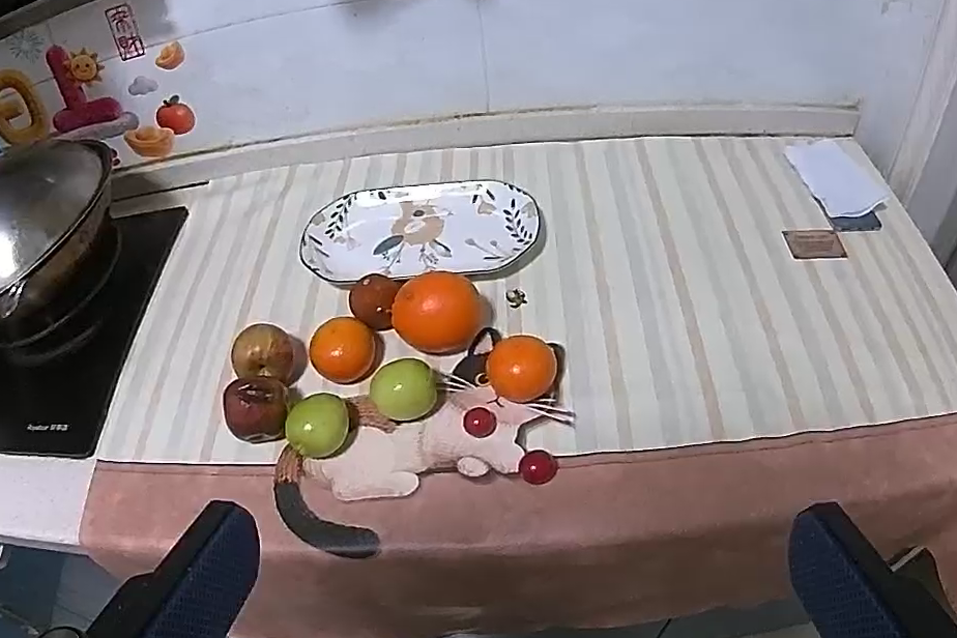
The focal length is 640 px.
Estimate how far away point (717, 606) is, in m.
0.616
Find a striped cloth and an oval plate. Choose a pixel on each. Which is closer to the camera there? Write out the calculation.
Striped cloth: pixel (685, 314), depth ≈ 64.8 cm
Oval plate: pixel (450, 225), depth ≈ 74.3 cm
Compare the depths: 64.8 < 74.3
Closer: striped cloth
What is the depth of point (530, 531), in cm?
50.6
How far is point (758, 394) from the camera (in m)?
0.579
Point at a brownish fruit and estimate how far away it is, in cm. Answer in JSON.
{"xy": [265, 351], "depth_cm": 57.7}
